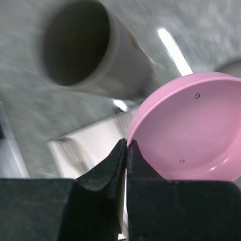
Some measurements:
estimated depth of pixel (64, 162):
15.6 in
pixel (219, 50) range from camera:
11.9 in
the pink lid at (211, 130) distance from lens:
6.2 in
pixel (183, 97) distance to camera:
5.4 in
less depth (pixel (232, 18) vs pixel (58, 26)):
pixel (58, 26)
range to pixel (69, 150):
15.5 in
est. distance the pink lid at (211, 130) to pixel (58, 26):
8.6 in
